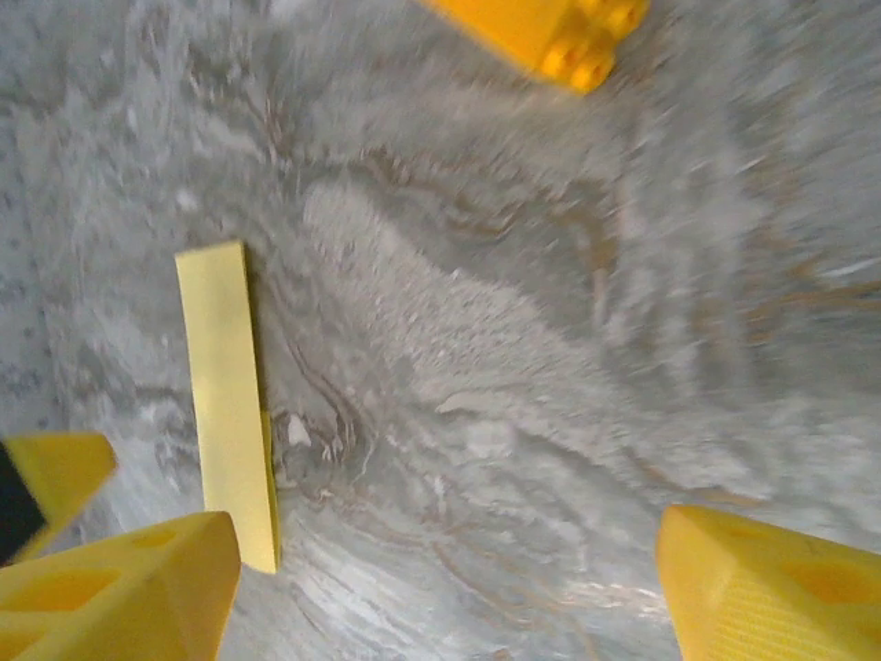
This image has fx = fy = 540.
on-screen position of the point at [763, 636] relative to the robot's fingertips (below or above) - below
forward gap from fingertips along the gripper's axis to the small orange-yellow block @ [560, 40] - 9 cm
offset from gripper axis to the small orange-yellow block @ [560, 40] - 3 cm to the right, 8 cm up
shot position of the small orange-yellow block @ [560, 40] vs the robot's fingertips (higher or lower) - higher
